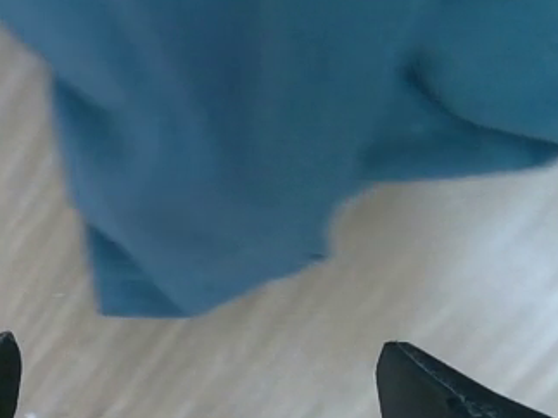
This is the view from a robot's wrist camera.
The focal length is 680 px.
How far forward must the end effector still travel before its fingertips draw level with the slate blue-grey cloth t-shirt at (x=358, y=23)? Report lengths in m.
Ignoring sideways offset, the slate blue-grey cloth t-shirt at (x=358, y=23) is ahead of the fingertips along the tool axis by 0.096m.
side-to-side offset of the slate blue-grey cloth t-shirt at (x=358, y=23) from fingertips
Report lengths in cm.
The left/right gap between the gripper fingers and the slate blue-grey cloth t-shirt at (x=358, y=23) measures 4.4cm to the right.
